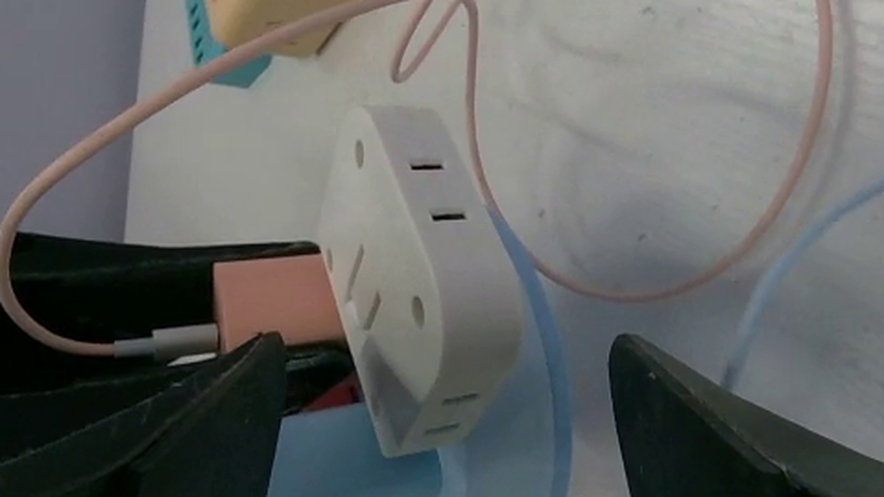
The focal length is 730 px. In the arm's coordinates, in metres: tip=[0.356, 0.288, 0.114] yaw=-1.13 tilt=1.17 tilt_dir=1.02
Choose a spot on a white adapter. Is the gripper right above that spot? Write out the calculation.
White adapter: at (416, 259)
Where the gripper would land: (447, 350)
Gap right in the image ≈ 0.017 m (measured in the arm's xy plane; from this camera angle, the point appears left of the landing spot)
Gap up in the image ≈ 0.019 m
Image right, in the arm's axes = (cos(yaw), sin(yaw)) = (cos(-1.13), sin(-1.13)) = (0.427, -0.904)
Image up, in the arm's axes = (-sin(yaw), cos(yaw)) = (0.904, 0.427)
Move = gap right × image right + gap up × image up = 0.017 × (0.427, -0.904) + 0.019 × (0.904, 0.427) = (0.024, -0.007) m
Target = tip + move = (0.356, 0.288) + (0.024, -0.007) = (0.380, 0.281) m
Distance to move = √(0.024² + (-0.007)²) = 0.025 m
Lined up (within 0.02 m)? 0.025 ≥ 0.02, so no
